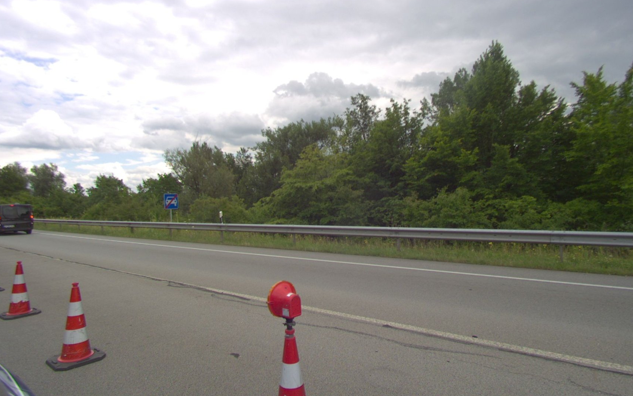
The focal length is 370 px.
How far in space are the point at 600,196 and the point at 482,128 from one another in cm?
543

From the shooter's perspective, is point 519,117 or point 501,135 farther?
point 501,135

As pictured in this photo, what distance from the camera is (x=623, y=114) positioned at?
12161 millimetres

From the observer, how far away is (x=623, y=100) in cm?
1374

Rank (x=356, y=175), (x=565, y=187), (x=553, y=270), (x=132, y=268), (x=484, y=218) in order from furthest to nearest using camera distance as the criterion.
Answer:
1. (x=356, y=175)
2. (x=565, y=187)
3. (x=484, y=218)
4. (x=132, y=268)
5. (x=553, y=270)

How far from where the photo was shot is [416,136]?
19.0 m

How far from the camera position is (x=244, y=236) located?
52.3 feet

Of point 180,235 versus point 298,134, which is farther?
point 298,134

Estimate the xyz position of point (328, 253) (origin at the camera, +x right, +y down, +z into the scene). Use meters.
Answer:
(0.38, 1.67, 11.57)

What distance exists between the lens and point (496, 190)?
49.3ft

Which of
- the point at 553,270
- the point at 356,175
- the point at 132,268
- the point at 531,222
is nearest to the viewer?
the point at 553,270

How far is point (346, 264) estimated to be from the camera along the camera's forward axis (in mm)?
9185

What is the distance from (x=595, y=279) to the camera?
6.91m

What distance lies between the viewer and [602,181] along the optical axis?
14.9 m

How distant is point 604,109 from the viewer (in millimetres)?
12427

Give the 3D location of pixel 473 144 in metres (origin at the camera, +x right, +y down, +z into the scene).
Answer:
(7.11, -2.35, 16.97)

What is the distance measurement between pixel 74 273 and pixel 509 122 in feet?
60.9

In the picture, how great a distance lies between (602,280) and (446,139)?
9.12m

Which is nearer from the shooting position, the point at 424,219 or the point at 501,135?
the point at 424,219

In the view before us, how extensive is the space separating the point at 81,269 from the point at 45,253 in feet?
18.1

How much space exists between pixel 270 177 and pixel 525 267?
56.0 metres

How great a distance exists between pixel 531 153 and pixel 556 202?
2.30 m

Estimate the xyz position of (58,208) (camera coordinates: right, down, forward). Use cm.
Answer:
(-3958, 166, 5618)
